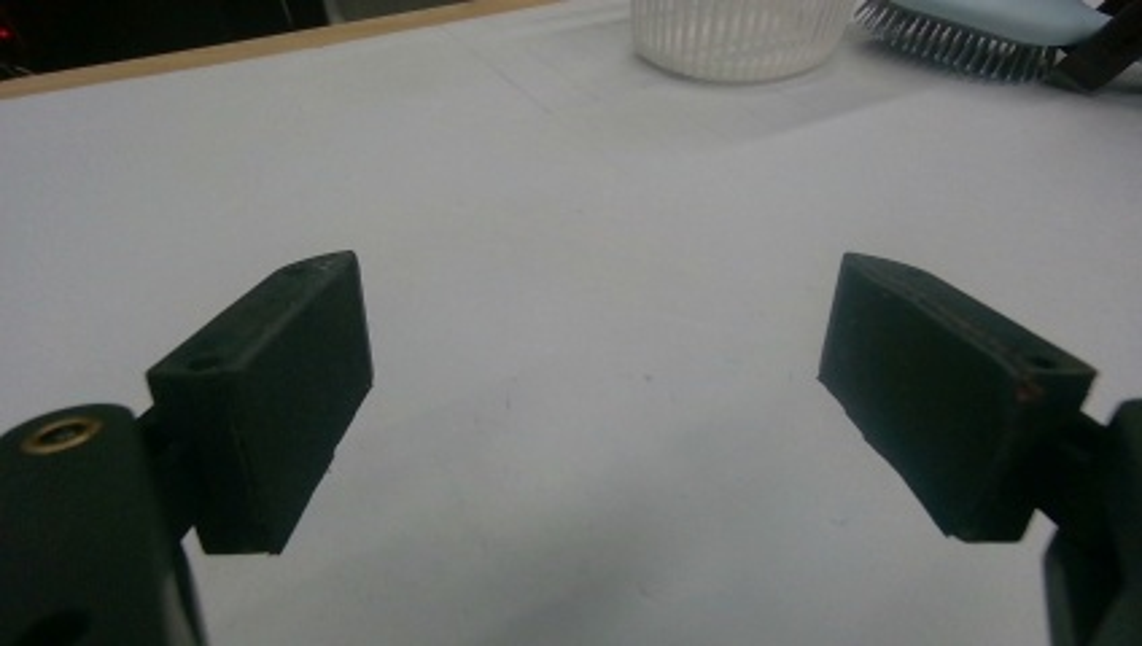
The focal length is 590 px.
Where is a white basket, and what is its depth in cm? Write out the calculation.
Location: (712, 39)
Edges: (634, 40), (838, 40)
Apparent size = 838 - 634 = 204 px
Real size ≈ 11.4 cm
Distance = focal length · real size / apparent size = 590 · 11.4 / 204 = 33.0 cm
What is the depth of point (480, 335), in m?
0.185
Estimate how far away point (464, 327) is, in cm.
18.7
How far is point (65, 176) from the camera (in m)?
0.252
